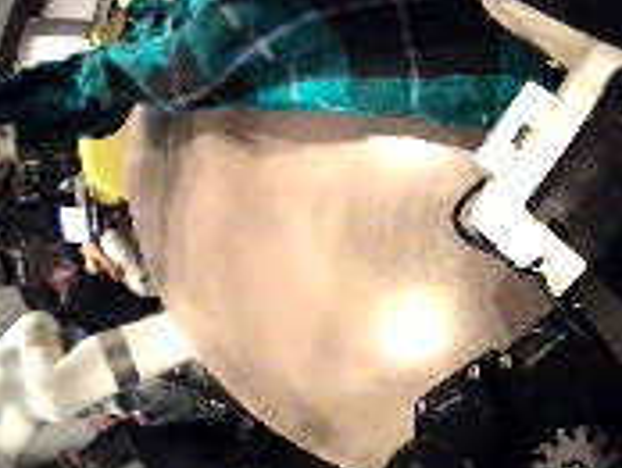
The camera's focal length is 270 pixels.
What's the depth of the point at (x=445, y=223) in this frame?
Answer:
Roughly 0.098 m.
What is the depth value of the point at (x=491, y=305)?
Answer:
Roughly 0.089 m.
Estimate the true distance between the point at (x=341, y=401) and the point at (x=395, y=194).
Answer:
Roughly 0.136 m.
quick q: the point at (x=516, y=294) farther from cam than the point at (x=173, y=212)? (Y/N)
Answer:
N.
How much distance lies between the point at (x=516, y=294) and the point at (x=491, y=305), point to point?
Answer:
Roughly 0.011 m.
